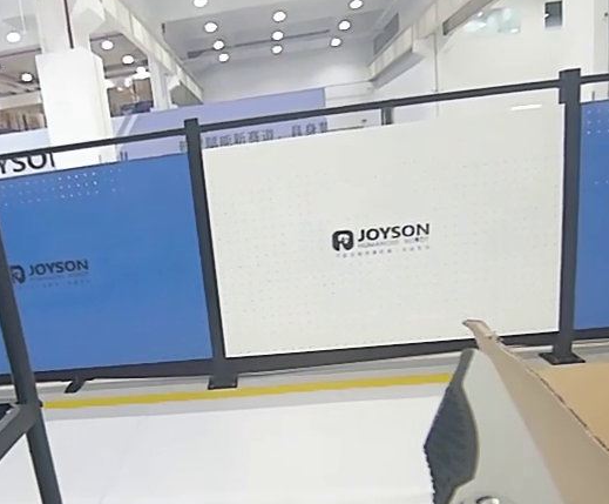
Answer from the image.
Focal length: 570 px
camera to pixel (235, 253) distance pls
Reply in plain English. Pixel (235, 253) sits about 2.43 m away.
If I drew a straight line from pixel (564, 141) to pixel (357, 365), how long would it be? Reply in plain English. About 1.21 m apart.
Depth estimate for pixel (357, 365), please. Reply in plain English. 2.67 m from the camera.
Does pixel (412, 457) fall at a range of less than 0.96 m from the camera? nope
